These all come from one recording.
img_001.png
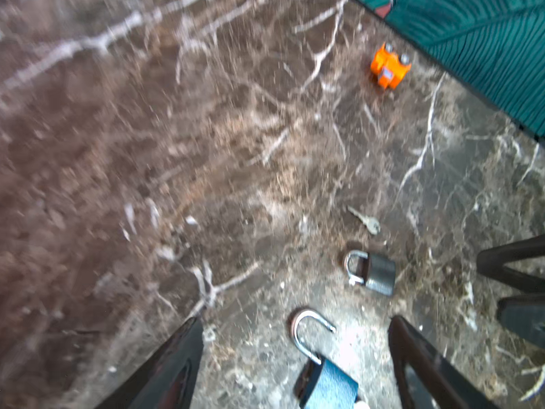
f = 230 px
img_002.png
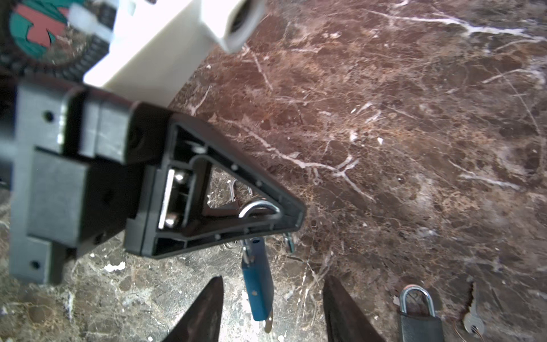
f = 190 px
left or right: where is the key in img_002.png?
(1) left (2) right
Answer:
2
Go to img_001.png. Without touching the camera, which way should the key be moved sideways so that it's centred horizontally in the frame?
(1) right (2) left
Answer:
2
